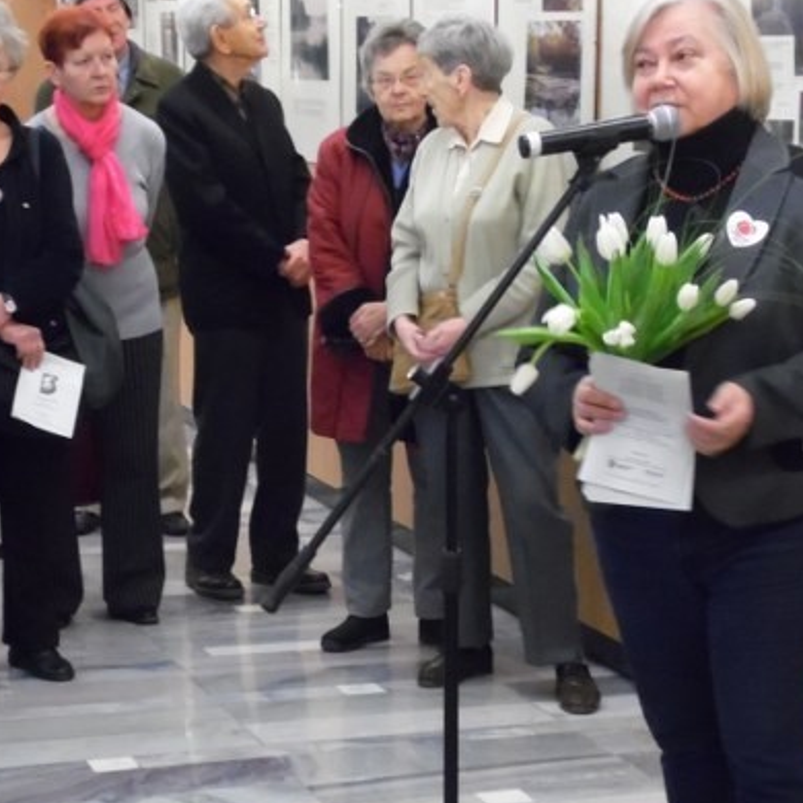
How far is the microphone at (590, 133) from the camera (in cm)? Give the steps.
Edge pixels: (519, 153), (679, 120)
True size parallel to the image plane ≈ 21.7 cm
Size in pixels = sqrt((679 - 519)^2 + (153 - 120)^2) = 163 px
Focal length ≈ 2240 px
Distance from the camera = focal length * true size / size in pixels = 2240 * 21.7 / 163 = 298.2 cm
